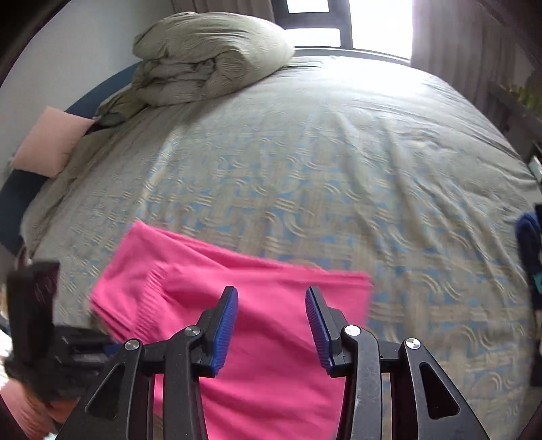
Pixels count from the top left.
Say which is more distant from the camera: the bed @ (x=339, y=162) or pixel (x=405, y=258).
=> bed @ (x=339, y=162)
